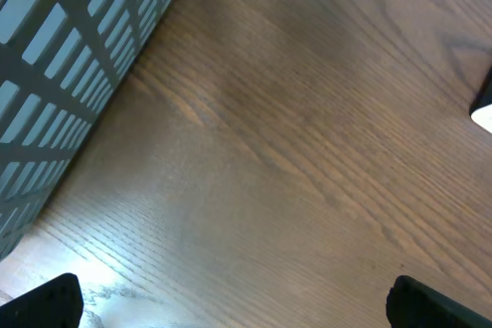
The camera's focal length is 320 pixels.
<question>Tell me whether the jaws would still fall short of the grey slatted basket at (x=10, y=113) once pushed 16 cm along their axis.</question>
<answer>no</answer>
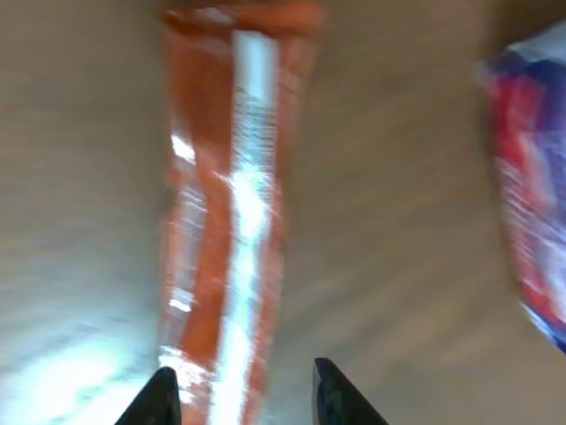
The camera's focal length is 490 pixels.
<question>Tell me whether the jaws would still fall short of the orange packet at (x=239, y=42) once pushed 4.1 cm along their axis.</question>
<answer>yes</answer>
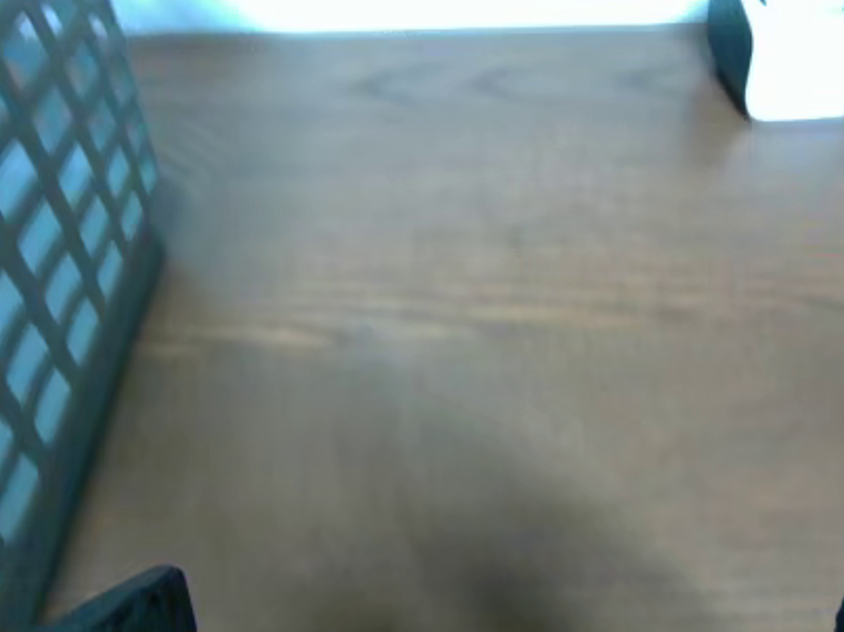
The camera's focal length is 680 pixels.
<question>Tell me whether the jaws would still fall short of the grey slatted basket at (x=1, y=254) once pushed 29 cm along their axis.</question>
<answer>no</answer>
